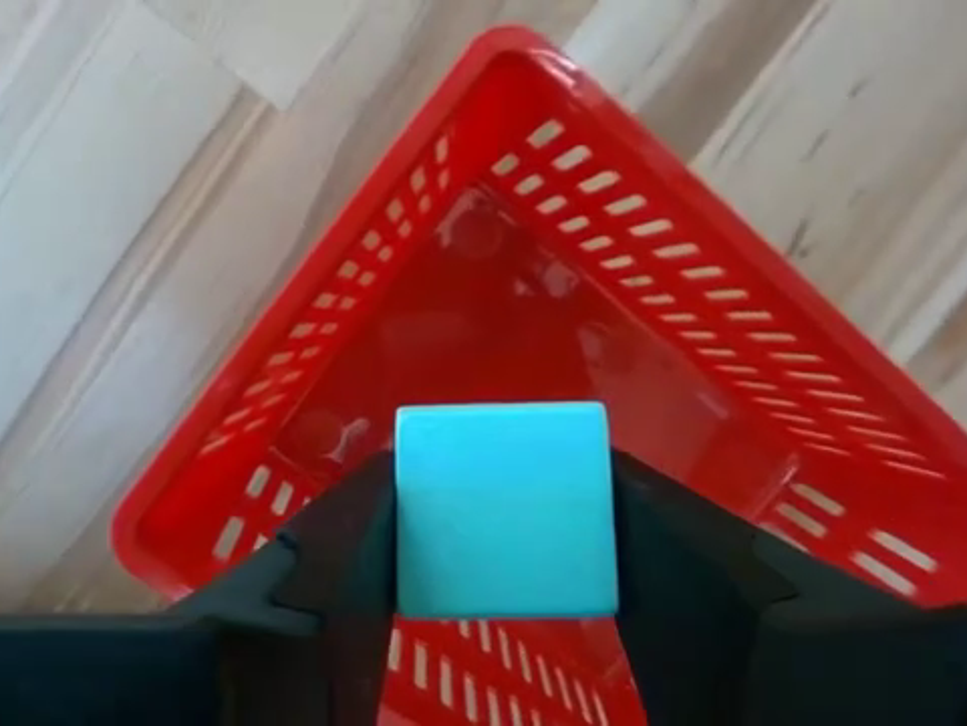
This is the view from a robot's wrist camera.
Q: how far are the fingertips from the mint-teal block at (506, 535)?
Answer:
0.9 inches
